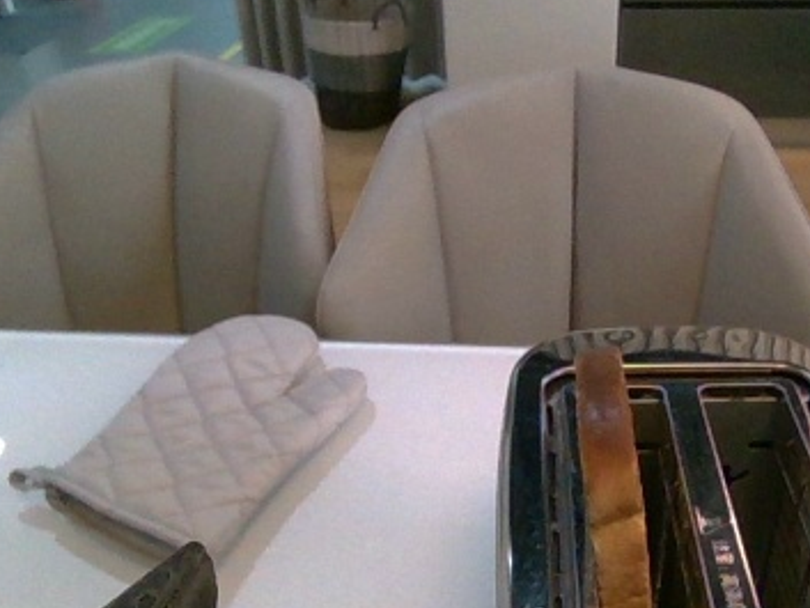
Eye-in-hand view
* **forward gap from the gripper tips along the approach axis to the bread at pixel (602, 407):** 7.7 in.
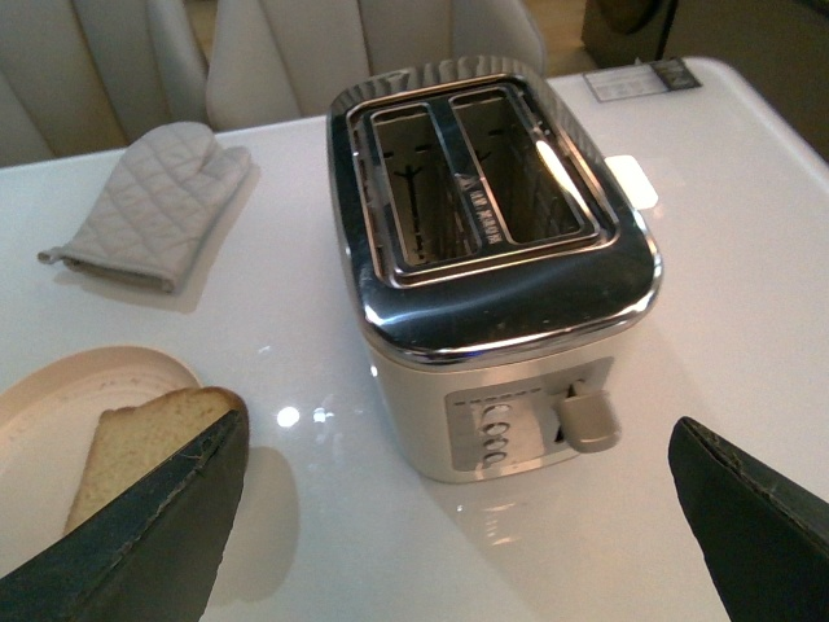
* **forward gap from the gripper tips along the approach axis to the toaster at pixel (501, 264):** 5.8 in.
